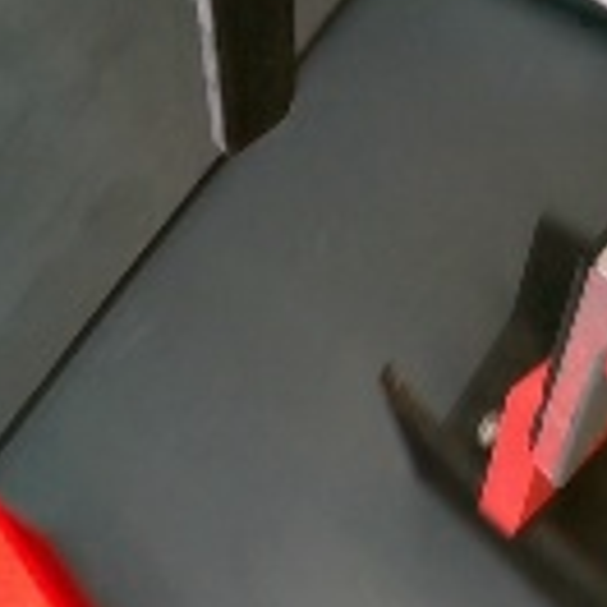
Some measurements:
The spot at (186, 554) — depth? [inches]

~14.3 inches

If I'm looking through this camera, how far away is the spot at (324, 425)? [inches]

~14.5 inches

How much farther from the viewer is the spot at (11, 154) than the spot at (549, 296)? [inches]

~3.9 inches

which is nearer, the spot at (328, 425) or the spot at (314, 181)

the spot at (328, 425)

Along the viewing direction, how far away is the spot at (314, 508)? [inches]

~13.8 inches

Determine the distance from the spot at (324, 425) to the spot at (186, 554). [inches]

~3.4 inches

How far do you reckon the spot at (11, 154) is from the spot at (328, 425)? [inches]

~8.8 inches

